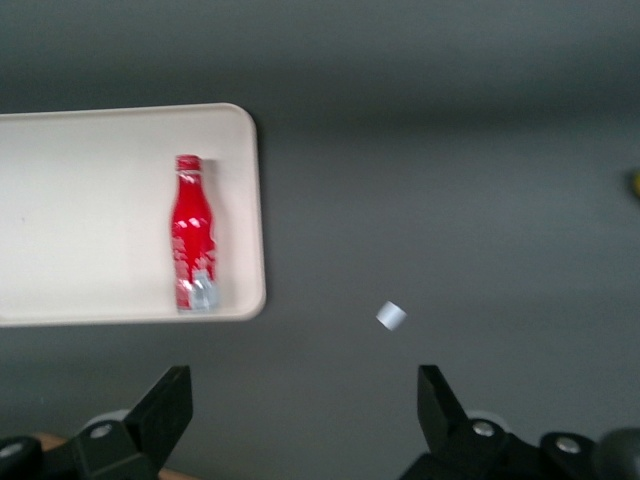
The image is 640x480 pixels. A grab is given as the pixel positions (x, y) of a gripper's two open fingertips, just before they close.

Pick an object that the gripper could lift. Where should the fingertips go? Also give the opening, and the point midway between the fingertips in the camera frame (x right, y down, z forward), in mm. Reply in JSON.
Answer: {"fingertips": [[168, 235], [223, 236]], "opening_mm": 71, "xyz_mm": [-164, -6, 491]}

